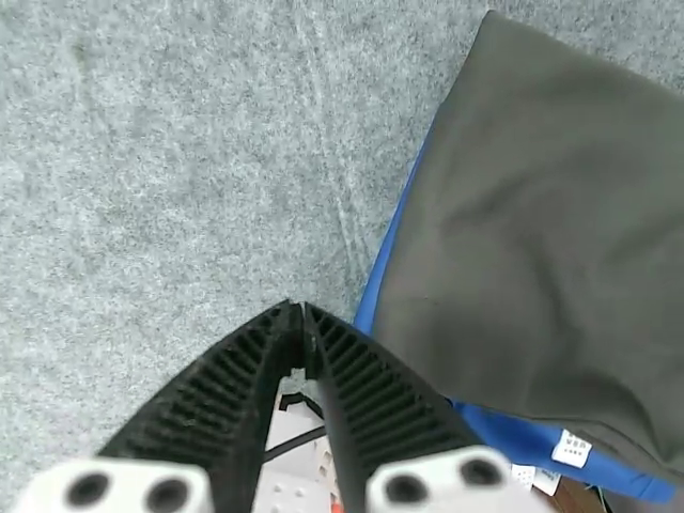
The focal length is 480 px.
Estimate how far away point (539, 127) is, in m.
0.189
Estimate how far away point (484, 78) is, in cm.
19.2
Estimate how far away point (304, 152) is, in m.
0.227
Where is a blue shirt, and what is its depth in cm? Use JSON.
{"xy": [513, 429], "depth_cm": 21.9}
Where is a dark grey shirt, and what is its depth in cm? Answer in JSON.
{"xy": [534, 236], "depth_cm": 19.1}
